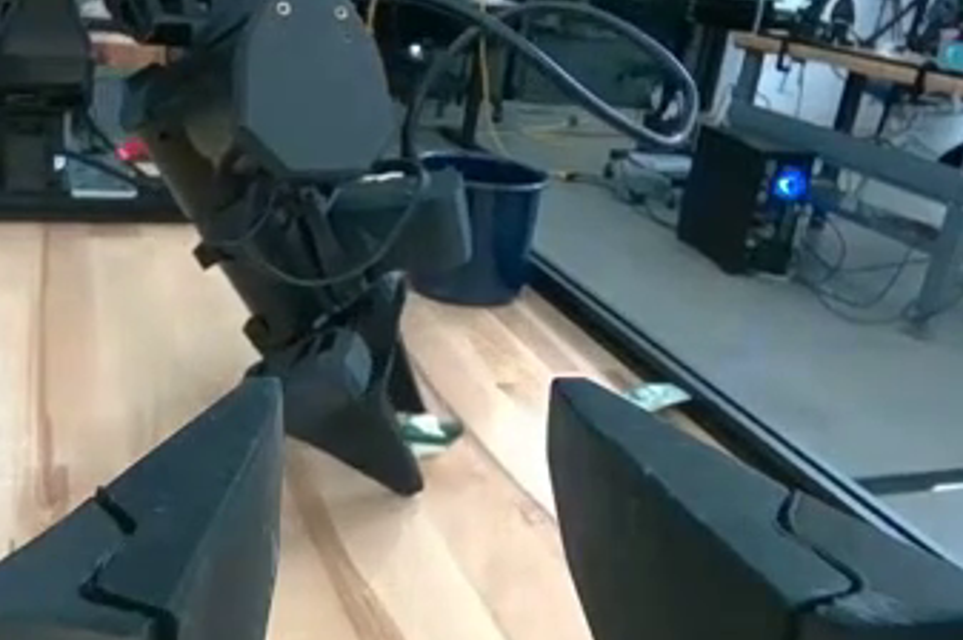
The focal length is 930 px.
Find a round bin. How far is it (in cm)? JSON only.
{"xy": [504, 187], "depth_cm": 63.0}
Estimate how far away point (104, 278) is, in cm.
62.8
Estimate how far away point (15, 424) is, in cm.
44.9
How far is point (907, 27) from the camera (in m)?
3.451
